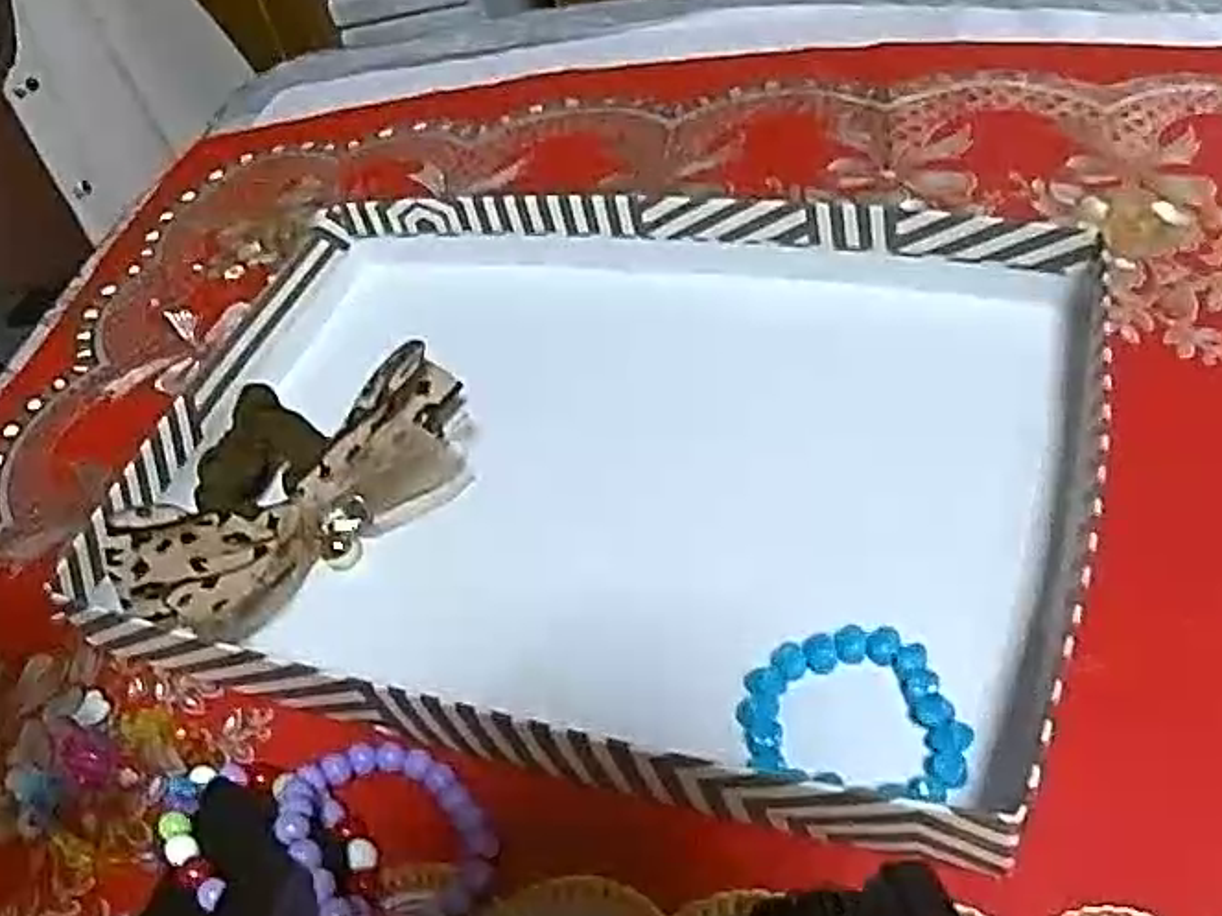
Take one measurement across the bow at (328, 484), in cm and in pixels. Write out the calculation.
Real size ≈ 14.1 cm
Opposite edges: (136, 612), (462, 396)
Size in the image = √((462 - 136)² + (612 - 396)²) = 391 px
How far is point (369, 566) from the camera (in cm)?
38.7
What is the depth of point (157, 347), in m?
0.525
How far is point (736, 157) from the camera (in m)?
0.497
